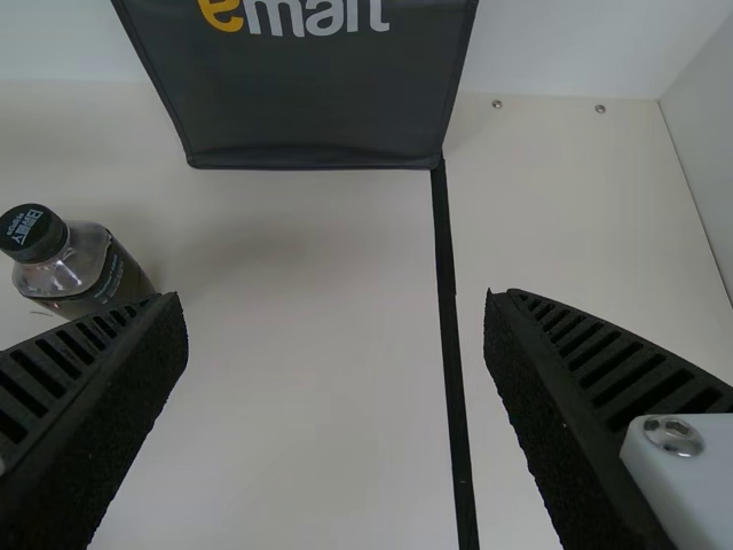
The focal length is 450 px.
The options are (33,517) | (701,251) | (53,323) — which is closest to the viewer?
(33,517)

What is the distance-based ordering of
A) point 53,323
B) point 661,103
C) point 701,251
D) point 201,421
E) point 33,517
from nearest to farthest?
point 33,517 → point 201,421 → point 53,323 → point 701,251 → point 661,103

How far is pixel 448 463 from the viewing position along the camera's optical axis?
400 millimetres

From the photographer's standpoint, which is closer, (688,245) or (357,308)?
(357,308)

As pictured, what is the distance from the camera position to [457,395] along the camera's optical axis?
42.6cm

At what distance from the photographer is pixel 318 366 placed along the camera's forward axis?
43.2 cm

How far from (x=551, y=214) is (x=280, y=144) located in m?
0.32

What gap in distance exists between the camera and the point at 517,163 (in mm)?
549

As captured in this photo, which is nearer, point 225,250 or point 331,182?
point 225,250

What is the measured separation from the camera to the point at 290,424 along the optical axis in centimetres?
40.8

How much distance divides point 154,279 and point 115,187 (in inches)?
5.23

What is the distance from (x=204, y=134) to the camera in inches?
19.10

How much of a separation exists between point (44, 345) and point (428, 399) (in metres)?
0.37

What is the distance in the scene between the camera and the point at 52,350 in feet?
0.28

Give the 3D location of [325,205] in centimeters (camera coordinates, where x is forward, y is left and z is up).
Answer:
(51.0, 4.7, 7.8)

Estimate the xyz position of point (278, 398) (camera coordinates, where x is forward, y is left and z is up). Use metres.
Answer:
(0.417, 0.082, -0.115)

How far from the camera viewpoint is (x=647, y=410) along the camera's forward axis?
0.07 meters

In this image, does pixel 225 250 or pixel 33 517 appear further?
pixel 225 250

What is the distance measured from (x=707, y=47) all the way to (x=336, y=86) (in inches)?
17.77

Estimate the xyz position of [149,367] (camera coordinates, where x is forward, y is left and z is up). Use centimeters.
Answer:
(9.5, 4.6, -2.0)

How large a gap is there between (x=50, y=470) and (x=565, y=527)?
3.12 inches

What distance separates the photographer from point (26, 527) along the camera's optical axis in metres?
0.06

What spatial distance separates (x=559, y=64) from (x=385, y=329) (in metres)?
0.40
